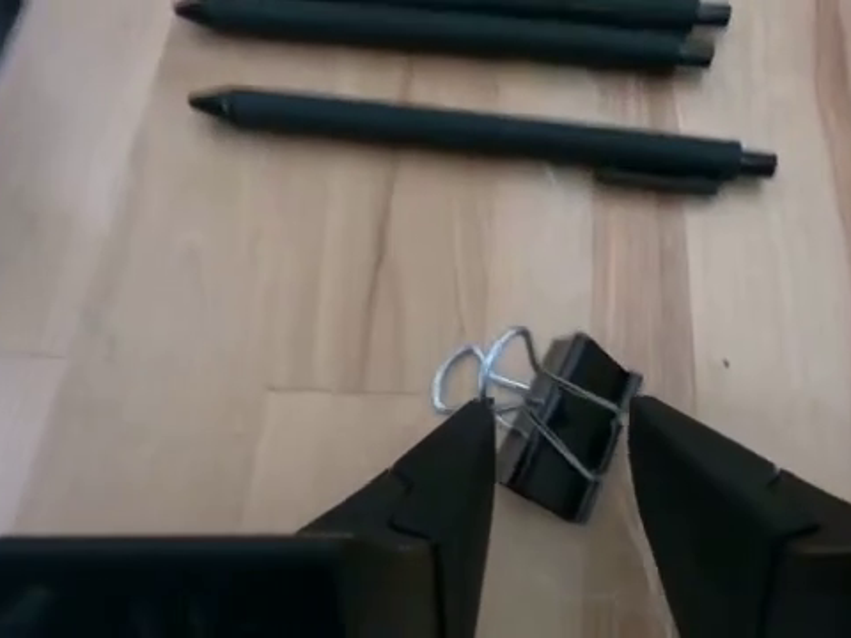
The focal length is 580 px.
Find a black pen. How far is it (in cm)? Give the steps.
Location: (637, 158)
Edge pixels: (193, 106), (772, 174)
Span in pixels = sqrt((772 - 193)^2 + (174 - 106)^2) = 583 px
Physical span: about 14.5 cm
Distance = focal length * physical span / span in pixels = 580 * 14.5 / 583 = 14.4 cm
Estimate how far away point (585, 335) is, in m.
0.119
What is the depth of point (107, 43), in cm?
15.8
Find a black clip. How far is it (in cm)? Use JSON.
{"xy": [566, 424], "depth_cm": 11.4}
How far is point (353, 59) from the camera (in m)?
0.155
